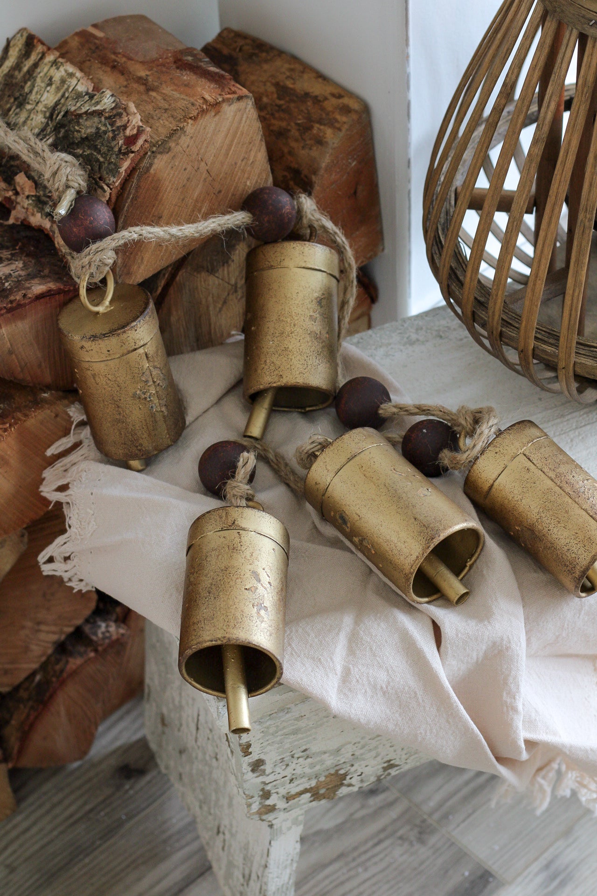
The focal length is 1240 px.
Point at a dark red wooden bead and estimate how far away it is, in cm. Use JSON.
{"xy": [86, 223], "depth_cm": 66.4}
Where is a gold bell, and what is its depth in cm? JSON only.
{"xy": [233, 607], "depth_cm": 59.3}
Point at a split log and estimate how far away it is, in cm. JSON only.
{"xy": [180, 132], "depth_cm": 70.3}
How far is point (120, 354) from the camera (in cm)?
66.2
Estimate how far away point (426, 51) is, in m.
0.776
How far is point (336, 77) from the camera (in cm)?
82.2
